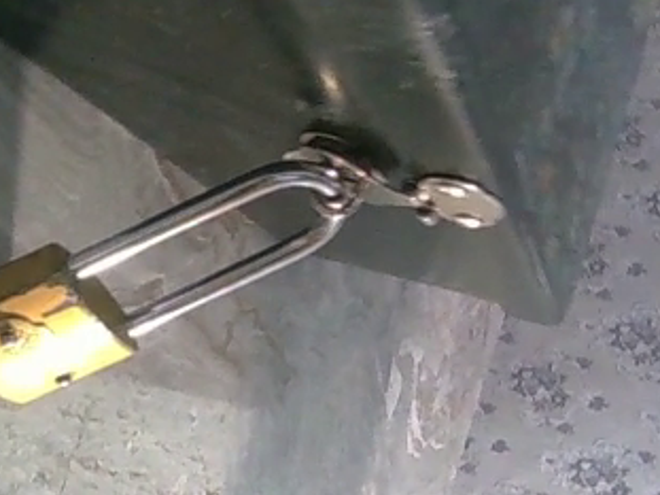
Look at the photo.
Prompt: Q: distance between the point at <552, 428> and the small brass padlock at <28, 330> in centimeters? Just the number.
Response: 61.0

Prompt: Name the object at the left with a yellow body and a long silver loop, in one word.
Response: Padlock

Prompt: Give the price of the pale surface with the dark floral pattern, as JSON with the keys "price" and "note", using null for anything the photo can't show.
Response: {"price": null, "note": "The photo doesn't show what the patterned surface cost."}

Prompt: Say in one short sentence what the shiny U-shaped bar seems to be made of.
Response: It seems to be made of polished metal, perhaps steel.

